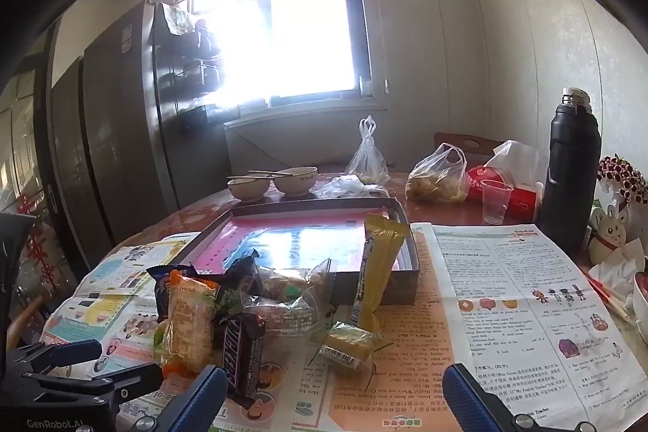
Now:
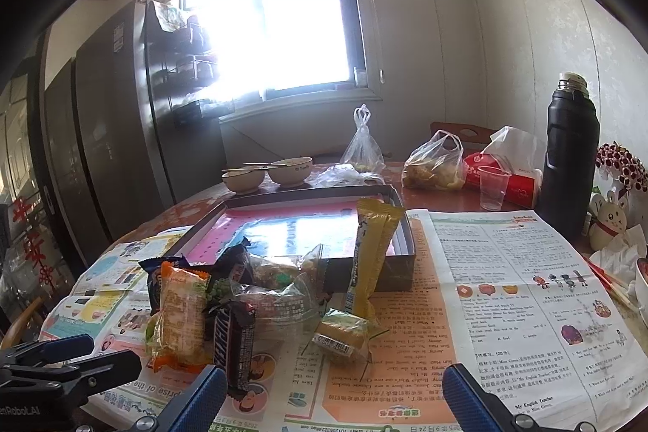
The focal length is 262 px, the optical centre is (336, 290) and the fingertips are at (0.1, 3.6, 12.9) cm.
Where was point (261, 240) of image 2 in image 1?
[266, 250]
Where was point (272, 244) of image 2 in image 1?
[276, 254]
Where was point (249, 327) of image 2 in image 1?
[259, 338]
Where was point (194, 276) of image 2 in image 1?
[203, 285]
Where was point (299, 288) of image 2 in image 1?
[308, 302]
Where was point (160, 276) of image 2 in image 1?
[168, 284]
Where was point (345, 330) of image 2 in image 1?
[352, 343]
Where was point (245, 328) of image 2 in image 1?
[255, 340]
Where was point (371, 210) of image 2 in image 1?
[378, 226]
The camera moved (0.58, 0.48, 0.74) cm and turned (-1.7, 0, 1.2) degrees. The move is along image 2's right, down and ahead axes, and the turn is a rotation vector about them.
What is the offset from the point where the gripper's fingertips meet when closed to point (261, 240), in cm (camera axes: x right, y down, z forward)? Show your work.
In image 1: (266, 250)
Lens distortion: small
With the camera's turn undone = (266, 250) rotated by (1.7, 0, -1.2) degrees = (265, 243)
Shift in x = 265 - 261 = 4 px, too small to triangulate
Depth ~ 34.6 cm
Right of the camera ~ -10.4 cm
Down from the camera ~ -7.0 cm
Offset = (right, down, depth) - fingertips = (-10.4, -7.0, 34.6) - (0.1, 3.6, 12.9) = (-10.5, -10.6, 21.7) cm
Between the fingers? no
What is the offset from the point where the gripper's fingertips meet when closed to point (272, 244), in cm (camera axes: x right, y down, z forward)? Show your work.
In image 1: (276, 254)
Lens distortion: small
With the camera's turn undone = (276, 254) rotated by (1.7, 0, -1.2) degrees = (275, 247)
Shift in x = 275 - 272 = 3 px, too small to triangulate
Depth ~ 33.2 cm
Right of the camera ~ -8.4 cm
Down from the camera ~ -6.1 cm
Offset = (right, down, depth) - fingertips = (-8.4, -6.1, 33.2) - (0.1, 3.6, 12.9) = (-8.5, -9.7, 20.3) cm
Between the fingers? no
